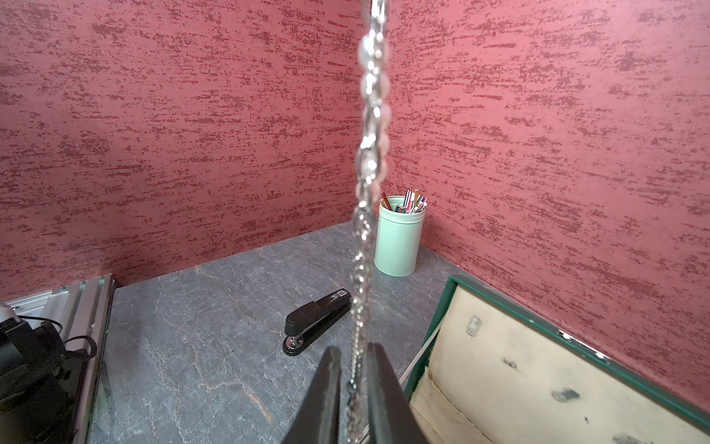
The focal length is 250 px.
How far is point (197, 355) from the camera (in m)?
0.406
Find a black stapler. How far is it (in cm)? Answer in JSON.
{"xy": [317, 321], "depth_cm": 43.4}
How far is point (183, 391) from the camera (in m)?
0.358
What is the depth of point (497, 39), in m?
0.499
